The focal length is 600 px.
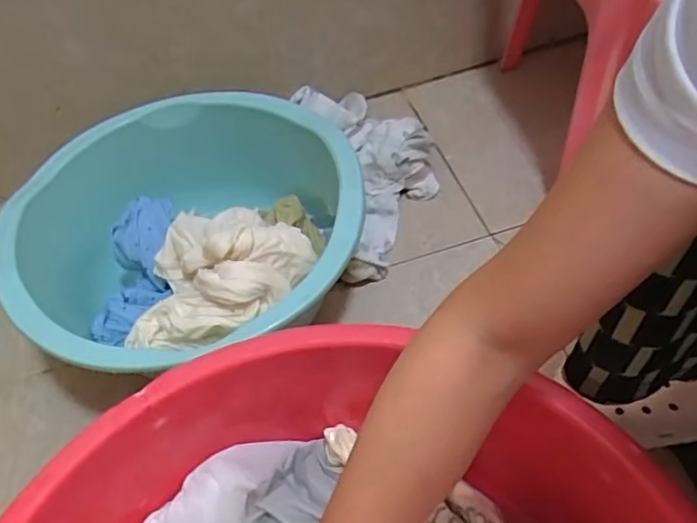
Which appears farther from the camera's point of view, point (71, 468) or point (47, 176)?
point (47, 176)

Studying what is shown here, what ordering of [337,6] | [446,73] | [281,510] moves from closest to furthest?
1. [281,510]
2. [337,6]
3. [446,73]

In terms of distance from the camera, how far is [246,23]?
79.3 cm

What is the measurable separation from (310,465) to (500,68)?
0.715 m

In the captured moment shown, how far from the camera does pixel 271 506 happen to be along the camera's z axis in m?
0.515

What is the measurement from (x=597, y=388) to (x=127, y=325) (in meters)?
0.451

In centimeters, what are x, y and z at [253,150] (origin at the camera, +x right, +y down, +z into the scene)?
(-11.7, -13.6, 73.2)

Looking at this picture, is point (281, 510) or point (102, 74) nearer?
point (281, 510)

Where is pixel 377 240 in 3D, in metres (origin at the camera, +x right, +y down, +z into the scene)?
(0.037, -0.026, 0.759)

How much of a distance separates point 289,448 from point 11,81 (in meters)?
0.581

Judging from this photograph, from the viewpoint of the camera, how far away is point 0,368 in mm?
693

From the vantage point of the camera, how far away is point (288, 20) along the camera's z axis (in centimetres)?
81.5

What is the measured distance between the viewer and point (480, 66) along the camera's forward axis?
97.2 cm

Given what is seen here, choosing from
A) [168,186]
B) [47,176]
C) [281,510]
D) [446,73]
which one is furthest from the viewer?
[446,73]

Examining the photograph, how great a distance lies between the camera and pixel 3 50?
0.722m

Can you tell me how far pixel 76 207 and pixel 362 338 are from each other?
0.415 meters

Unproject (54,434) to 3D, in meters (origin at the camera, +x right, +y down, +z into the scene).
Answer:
(-0.319, 0.188, 0.644)

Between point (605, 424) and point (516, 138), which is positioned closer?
point (605, 424)

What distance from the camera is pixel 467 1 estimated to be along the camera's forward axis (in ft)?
2.954

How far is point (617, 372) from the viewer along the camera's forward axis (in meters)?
0.426

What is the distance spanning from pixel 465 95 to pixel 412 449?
0.725 metres

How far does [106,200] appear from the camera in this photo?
705 mm

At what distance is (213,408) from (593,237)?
1.235 feet
